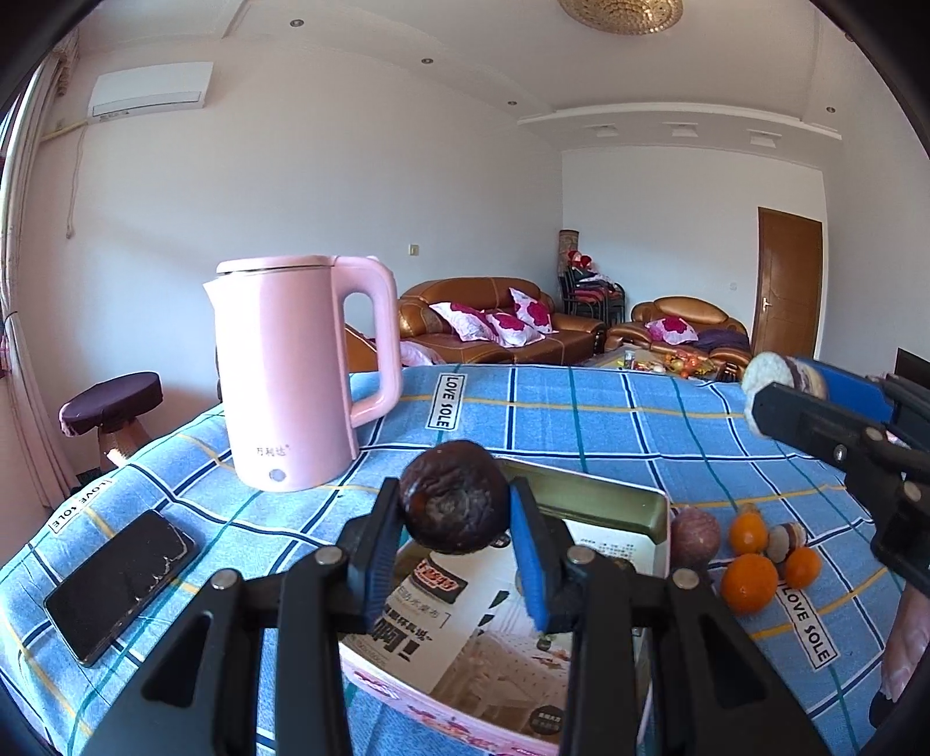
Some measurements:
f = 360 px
### If the kettle were slid straight toward the dark round fruit at (453, 489), would it move left or right across the image?
right

### If the kettle is pushed straight away from the dark round fruit at (453, 489), which way does the kettle slide in the image, left or right?
left

### If the dark round fruit at (453, 489) and the kettle were slid sideways until both sat on one line of sight from the camera, which would block the view of the other, the kettle or the dark round fruit at (453, 489)?
the dark round fruit

### Would someone be mistaken to describe the kettle as bigger than the dark round fruit at (453, 489)?
no

### Assuming identical actual sizes, which would cover fewer pixels: the dark round fruit at (453, 489) or the kettle?
the kettle

### When sorting by increasing size, is it an error if the dark round fruit at (453, 489) comes later than the kettle?
yes

